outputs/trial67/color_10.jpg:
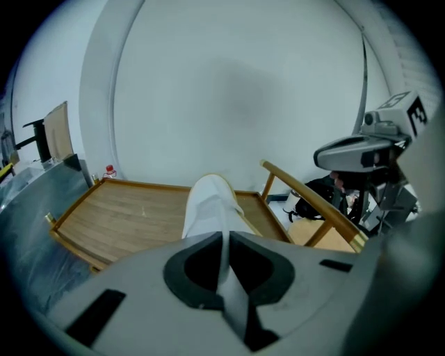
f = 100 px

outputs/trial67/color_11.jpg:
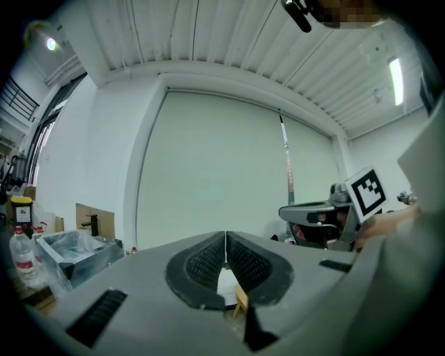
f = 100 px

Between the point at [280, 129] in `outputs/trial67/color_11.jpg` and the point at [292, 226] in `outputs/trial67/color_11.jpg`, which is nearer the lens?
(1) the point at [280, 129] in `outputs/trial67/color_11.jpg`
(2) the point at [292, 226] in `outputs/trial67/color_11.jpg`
2
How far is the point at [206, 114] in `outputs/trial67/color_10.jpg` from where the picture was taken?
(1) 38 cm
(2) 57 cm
1
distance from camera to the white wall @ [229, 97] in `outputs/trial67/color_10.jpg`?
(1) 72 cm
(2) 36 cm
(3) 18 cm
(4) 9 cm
2
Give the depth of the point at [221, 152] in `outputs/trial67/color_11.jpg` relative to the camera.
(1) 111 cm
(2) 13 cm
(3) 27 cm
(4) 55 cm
1
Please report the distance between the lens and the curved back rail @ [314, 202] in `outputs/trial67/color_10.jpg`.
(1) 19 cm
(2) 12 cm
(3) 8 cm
1
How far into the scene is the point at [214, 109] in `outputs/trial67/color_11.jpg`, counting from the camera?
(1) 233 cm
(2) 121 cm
2
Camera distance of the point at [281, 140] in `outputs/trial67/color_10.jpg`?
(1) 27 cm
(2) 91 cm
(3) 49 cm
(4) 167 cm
3
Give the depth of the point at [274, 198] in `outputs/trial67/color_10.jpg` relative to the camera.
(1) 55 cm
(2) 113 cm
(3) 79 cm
3
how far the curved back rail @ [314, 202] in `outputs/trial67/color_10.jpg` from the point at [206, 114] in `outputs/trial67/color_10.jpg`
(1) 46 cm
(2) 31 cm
1
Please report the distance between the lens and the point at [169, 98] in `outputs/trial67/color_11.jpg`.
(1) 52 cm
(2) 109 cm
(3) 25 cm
2
